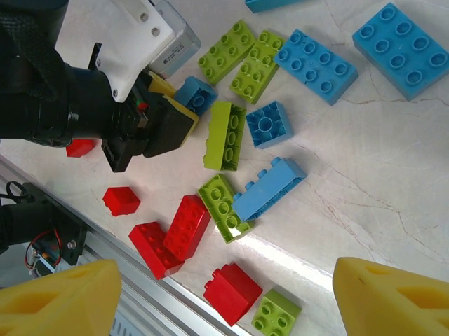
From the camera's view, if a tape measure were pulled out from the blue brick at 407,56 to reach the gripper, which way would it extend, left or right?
left
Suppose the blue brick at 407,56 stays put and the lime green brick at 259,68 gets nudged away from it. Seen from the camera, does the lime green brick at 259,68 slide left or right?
left
